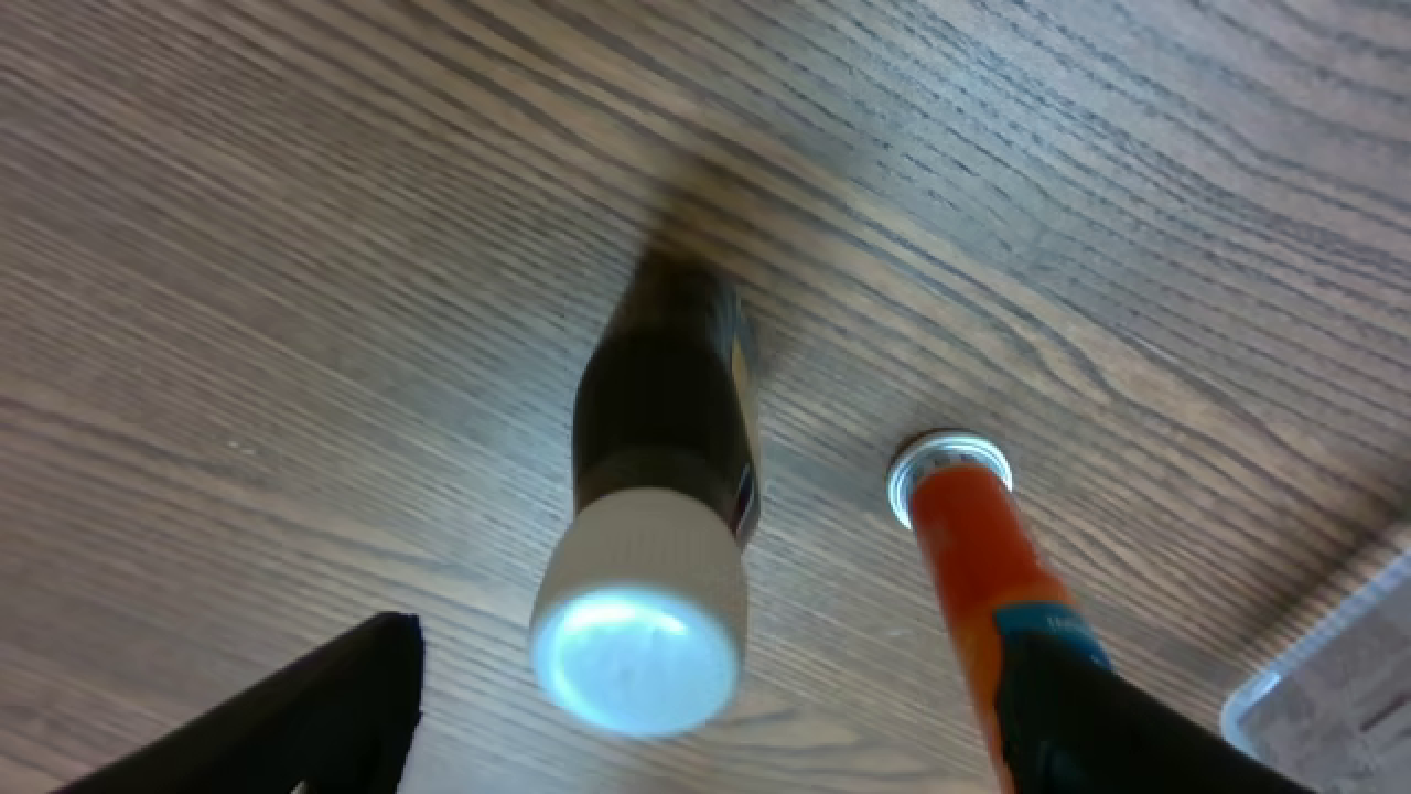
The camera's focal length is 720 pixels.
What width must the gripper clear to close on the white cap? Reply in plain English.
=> 2.7 centimeters
